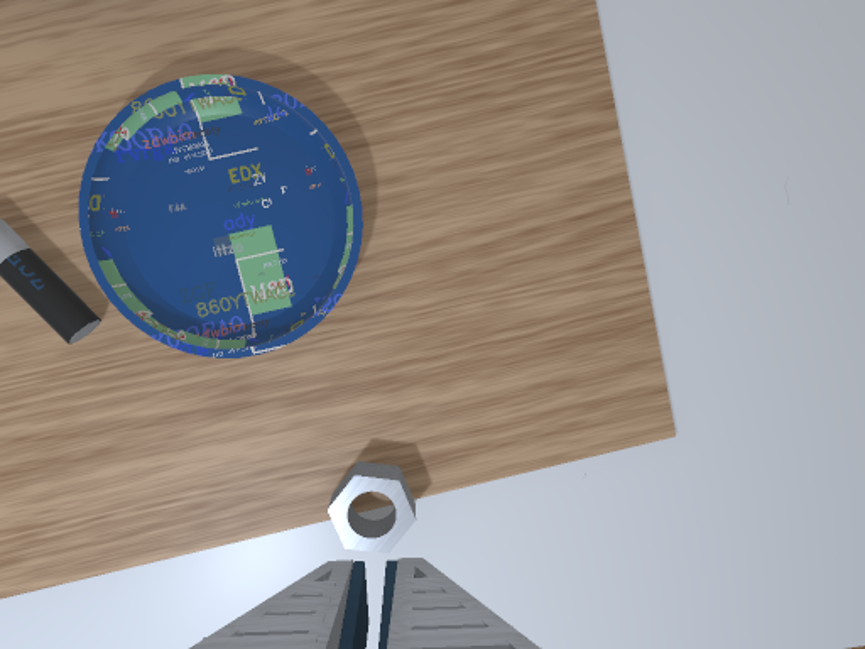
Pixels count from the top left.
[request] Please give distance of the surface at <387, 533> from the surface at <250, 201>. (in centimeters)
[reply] 17.8
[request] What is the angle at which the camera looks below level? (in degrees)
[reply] 83
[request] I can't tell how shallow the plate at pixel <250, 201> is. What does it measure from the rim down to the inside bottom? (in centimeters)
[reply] 1.3
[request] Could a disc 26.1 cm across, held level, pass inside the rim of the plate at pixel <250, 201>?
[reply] No.
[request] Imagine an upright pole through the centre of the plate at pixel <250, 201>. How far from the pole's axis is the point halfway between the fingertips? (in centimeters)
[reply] 10.9
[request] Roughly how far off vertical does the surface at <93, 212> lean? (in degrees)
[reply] 31
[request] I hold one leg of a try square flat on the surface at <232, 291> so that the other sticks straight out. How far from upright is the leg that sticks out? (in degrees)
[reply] 0
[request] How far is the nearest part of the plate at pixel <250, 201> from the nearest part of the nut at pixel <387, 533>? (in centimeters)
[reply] 7.2
